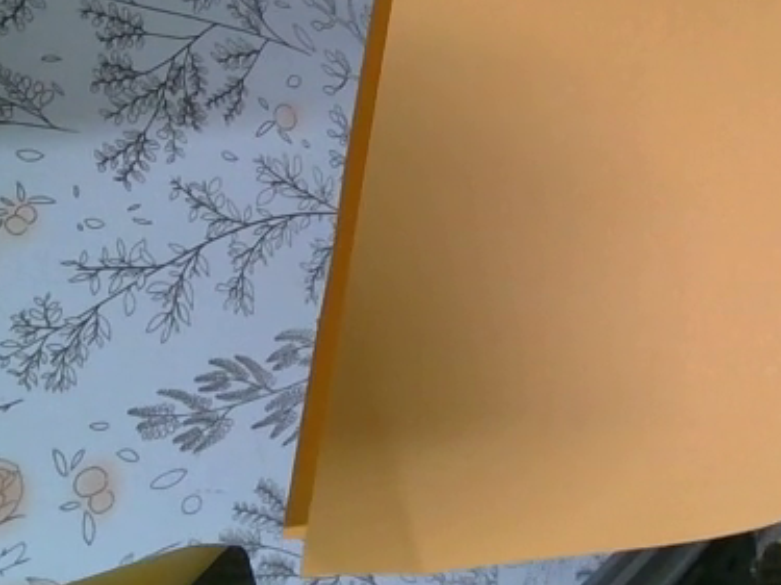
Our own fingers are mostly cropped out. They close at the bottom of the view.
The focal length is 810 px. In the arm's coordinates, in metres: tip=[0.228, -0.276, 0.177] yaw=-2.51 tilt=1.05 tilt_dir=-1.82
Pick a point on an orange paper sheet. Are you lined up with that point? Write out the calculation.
Orange paper sheet: at (652, 67)
Spot straight below the gripper: (409, 564)
Gap right in the image: about 0.014 m
Gap up in the image: about 0.063 m
Image right, in the arm's axes = (cos(yaw), sin(yaw)) = (cos(-2.51), sin(-2.51)) = (-0.807, -0.590)
Image up, in the arm's axes = (-sin(yaw), cos(yaw)) = (0.590, -0.807)
Move = gap right * image right + gap up * image up = 0.014 * (-0.807, -0.590) + 0.063 * (0.590, -0.807) = (0.026, -0.059) m
New position = tip + move = (0.228, -0.276) + (0.026, -0.059) = (0.254, -0.335) m
Length of the move = sqrt(0.026^2 + (-0.059)^2) = 0.064 m
Lined up (within 0.02 m)? 0.064 >= 0.02, so no
